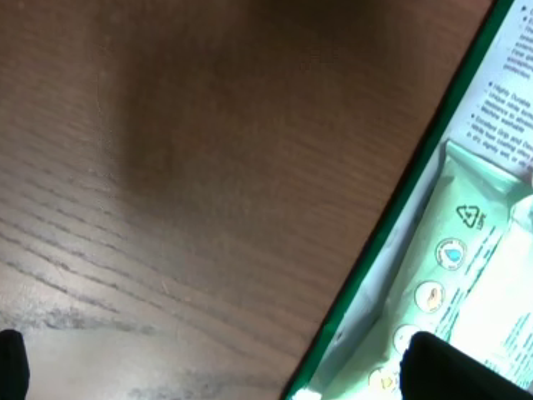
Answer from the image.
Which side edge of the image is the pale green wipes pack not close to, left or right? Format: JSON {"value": "left"}
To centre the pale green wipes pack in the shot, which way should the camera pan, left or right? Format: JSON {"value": "right"}
